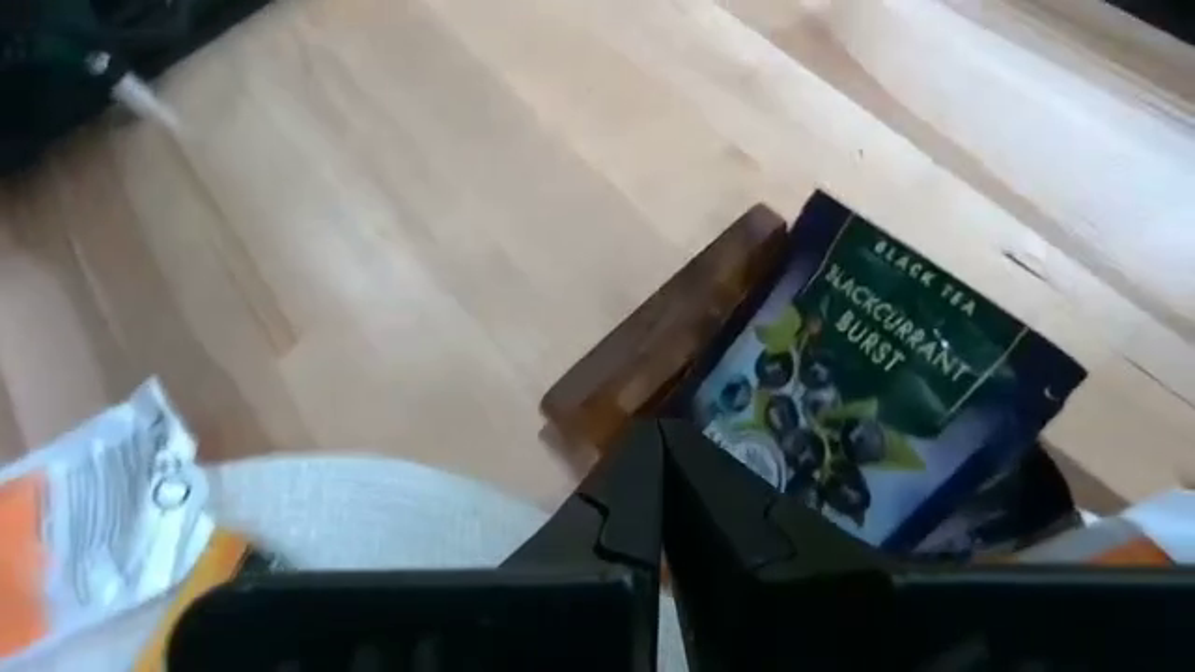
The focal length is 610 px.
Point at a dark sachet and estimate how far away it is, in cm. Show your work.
Pixel: (872, 385)
Edge pixels: (747, 299), (996, 473)
Size in the image = sqrt((996 - 747)^2 + (473 - 299)^2) = 304 px
Physical size: about 5.5 cm
Depth = focal length * physical size / size in the image = 610 * 5.5 / 304 = 11.0 cm
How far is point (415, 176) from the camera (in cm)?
23.5
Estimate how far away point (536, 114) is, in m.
0.237
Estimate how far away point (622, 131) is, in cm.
22.8
